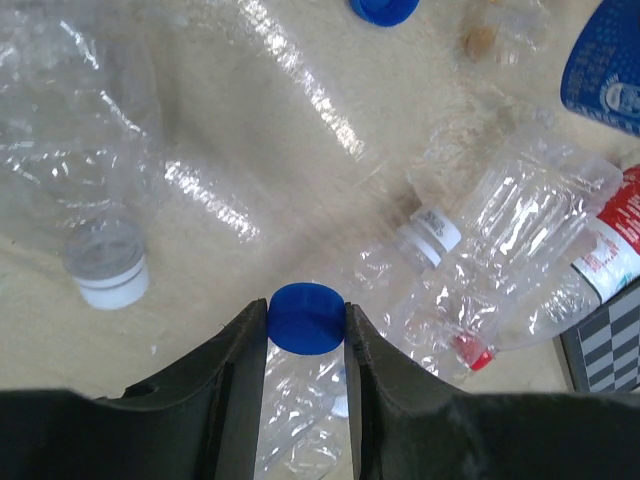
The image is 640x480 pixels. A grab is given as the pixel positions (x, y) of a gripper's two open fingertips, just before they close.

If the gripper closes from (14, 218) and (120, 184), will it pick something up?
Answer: No

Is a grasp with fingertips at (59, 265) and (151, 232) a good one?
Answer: Yes

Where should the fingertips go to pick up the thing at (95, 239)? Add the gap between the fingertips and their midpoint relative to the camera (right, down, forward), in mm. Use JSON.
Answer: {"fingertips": [[34, 245], [175, 266]], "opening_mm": 58, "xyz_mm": [-100, 6, 179]}

